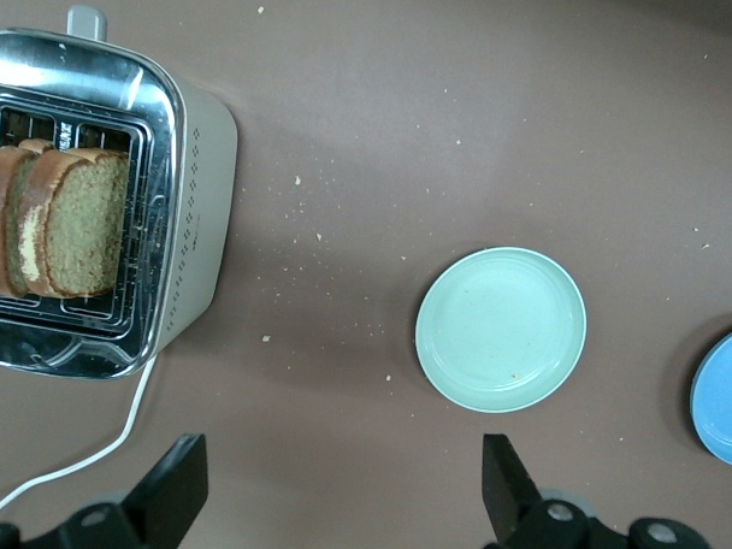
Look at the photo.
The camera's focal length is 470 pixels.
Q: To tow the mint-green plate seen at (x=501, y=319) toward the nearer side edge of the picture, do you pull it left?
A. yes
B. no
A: B. no
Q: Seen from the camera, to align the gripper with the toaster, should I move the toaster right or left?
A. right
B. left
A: A. right
